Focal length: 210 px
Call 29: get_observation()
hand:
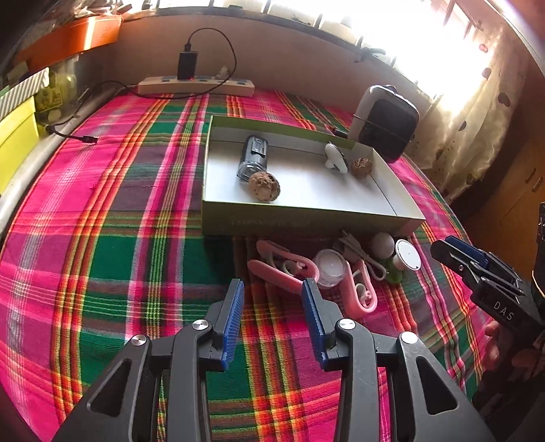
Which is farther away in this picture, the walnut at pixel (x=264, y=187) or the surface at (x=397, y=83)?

surface at (x=397, y=83)

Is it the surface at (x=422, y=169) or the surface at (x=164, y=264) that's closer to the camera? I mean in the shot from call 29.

surface at (x=164, y=264)

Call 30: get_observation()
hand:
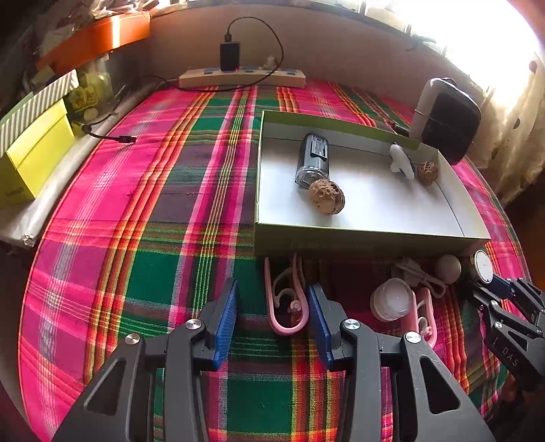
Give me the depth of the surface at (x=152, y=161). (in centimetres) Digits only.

18.9

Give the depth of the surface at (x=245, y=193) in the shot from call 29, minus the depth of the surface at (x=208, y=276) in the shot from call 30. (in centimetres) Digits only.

6.1

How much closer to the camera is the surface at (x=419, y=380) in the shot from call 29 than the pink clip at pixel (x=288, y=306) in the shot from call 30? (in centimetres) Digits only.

8.2

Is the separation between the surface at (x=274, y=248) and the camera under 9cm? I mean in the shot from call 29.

no

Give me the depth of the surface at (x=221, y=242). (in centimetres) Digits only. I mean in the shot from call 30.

14.4

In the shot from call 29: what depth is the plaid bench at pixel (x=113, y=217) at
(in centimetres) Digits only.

13.9

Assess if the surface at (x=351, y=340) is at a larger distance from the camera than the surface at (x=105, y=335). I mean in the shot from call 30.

no

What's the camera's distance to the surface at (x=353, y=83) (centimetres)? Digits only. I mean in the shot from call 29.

48.1

